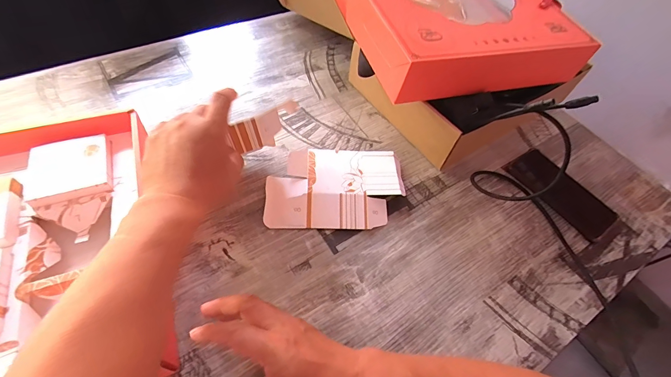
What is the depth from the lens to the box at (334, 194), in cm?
48.3
